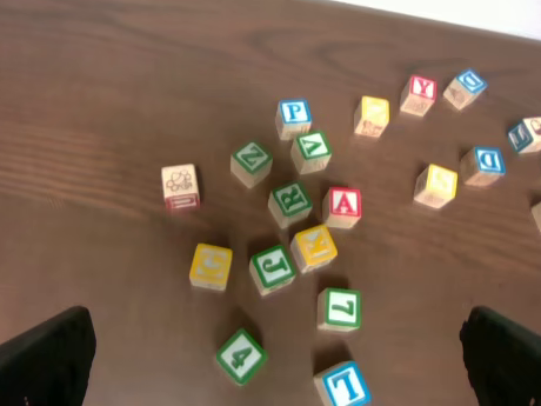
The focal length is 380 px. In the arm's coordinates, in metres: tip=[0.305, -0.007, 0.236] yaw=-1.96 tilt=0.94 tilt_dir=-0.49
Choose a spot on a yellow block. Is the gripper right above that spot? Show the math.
Yellow block: pixel (441, 177)
Where the gripper would land: (232, 371)
Gap right in the picture ~ 0.197 m
Gap up in the picture ~ 0.179 m
Picture right, in the arm's axes = (cos(yaw), sin(yaw)) = (cos(-1.96), sin(-1.96)) = (-0.379, -0.925)
Picture up, in the arm's axes = (-sin(yaw), cos(yaw)) = (0.925, -0.379)
Move = gap right * picture right + gap up * picture up = 0.197 * (-0.379, -0.925) + 0.179 * (0.925, -0.379) = (0.091, -0.250) m
Goal = tip + move = (0.305, -0.007) + (0.091, -0.250) = (0.396, -0.257) m
Length of the move = sqrt(0.091**2 + (-0.250)**2) = 0.266 m
Lined up (within 0.02 m)? 0.266 >= 0.02, so no
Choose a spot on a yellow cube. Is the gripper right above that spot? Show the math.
Yellow cube: pixel (313, 246)
Where the gripper would land: (232, 371)
Gap right in the picture ~ 0.064 m
Gap up in the picture ~ 0.101 m
Picture right, in the arm's axes = (cos(yaw), sin(yaw)) = (cos(-1.96), sin(-1.96)) = (-0.379, -0.925)
Picture up, in the arm's axes = (-sin(yaw), cos(yaw)) = (0.925, -0.379)
Move = gap right * picture right + gap up * picture up = 0.064 * (-0.379, -0.925) + 0.101 * (0.925, -0.379) = (0.069, -0.097) m
Goal = tip + move = (0.305, -0.007) + (0.069, -0.097) = (0.374, -0.104) m
Length of the move = sqrt(0.069**2 + (-0.097)**2) = 0.119 m
Lined up (within 0.02 m)? 0.119 >= 0.02, so no
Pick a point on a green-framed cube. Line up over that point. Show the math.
Green-framed cube: pixel (251, 158)
Where the gripper would land: (232, 371)
Gap right in the picture ~ 0.005 m
Gap up in the picture ~ 0.185 m
Picture right, in the arm's axes = (cos(yaw), sin(yaw)) = (cos(-1.96), sin(-1.96)) = (-0.379, -0.925)
Picture up, in the arm's axes = (-sin(yaw), cos(yaw)) = (0.925, -0.379)
Move = gap right * picture right + gap up * picture up = 0.005 * (-0.379, -0.925) + 0.185 * (0.925, -0.379) = (0.169, -0.075) m
Goal = tip + move = (0.305, -0.007) + (0.169, -0.075) = (0.474, -0.082) m
Length of the move = sqrt(0.169**2 + (-0.075)**2) = 0.185 m
Lined up to begin with (within 0.02 m)? 0.185 >= 0.02, so no
